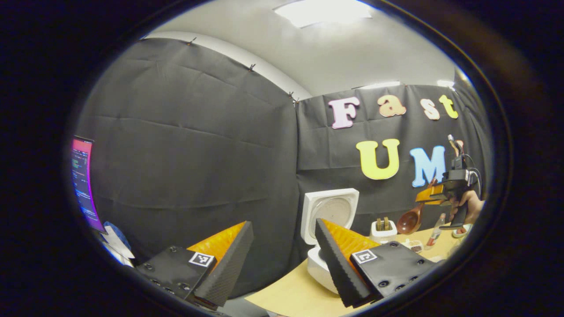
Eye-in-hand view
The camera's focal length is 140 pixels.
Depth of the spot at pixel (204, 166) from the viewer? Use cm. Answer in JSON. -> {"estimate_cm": 60.8}
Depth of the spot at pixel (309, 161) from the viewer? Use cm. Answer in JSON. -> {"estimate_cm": 118.1}
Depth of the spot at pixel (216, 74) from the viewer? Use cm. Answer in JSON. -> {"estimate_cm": 64.4}
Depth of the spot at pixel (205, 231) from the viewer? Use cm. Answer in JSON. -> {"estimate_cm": 54.8}
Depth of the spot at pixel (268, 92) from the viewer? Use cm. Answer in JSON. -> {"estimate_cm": 106.8}
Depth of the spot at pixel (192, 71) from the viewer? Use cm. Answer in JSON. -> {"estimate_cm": 49.9}
